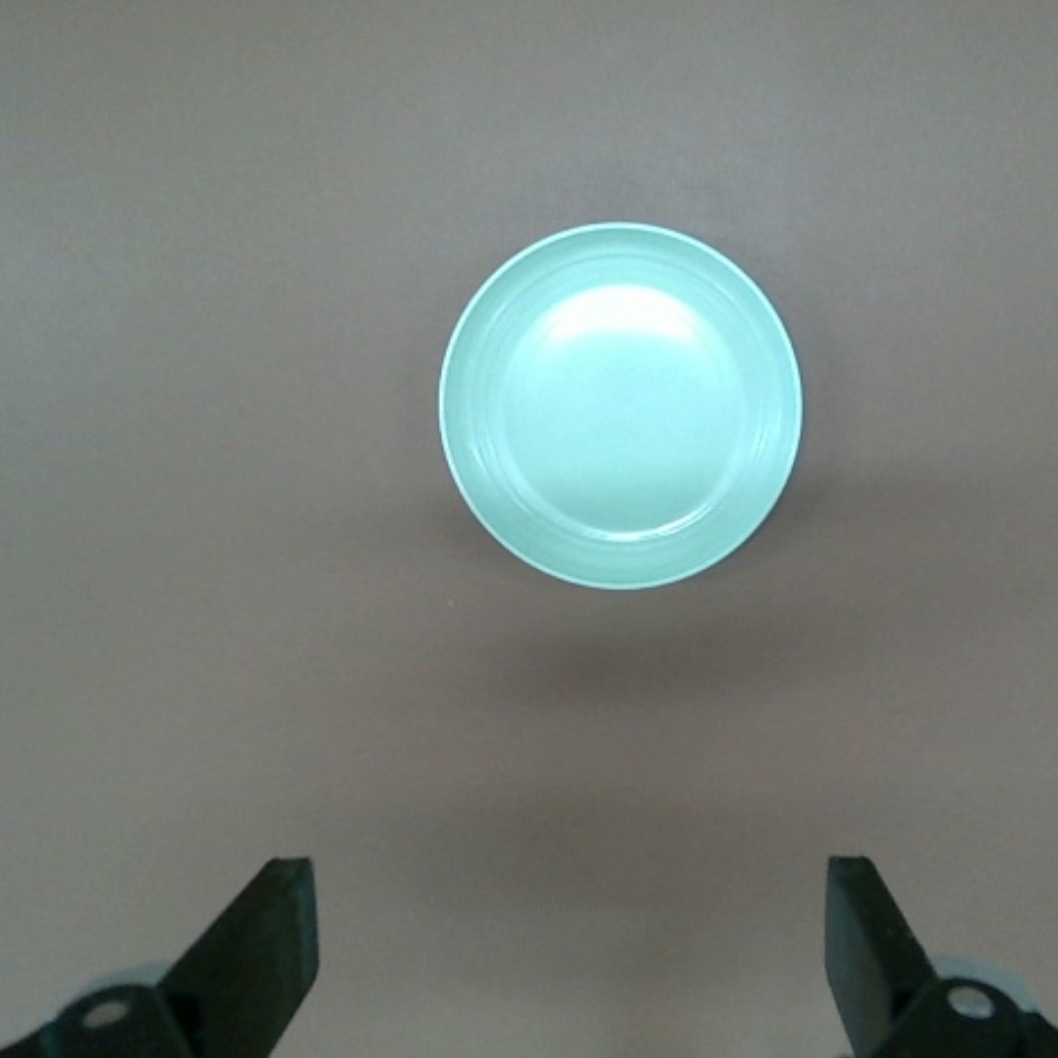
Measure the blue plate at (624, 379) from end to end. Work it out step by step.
True span: about 19.6 cm
Endpoints: (620, 225), (620, 588)
Apparent span = 588 - 225 = 363 px
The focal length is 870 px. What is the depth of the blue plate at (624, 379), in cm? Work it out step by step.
Depth = focal length * true span / apparent span = 870 * 19.6 / 363 = 47.0 cm
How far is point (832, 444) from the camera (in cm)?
49.6
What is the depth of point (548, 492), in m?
0.500
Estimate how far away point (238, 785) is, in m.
0.564
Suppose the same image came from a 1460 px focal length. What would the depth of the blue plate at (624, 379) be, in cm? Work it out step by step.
Depth = focal length * true span / apparent span = 1460 * 19.6 / 363 = 78.8 cm
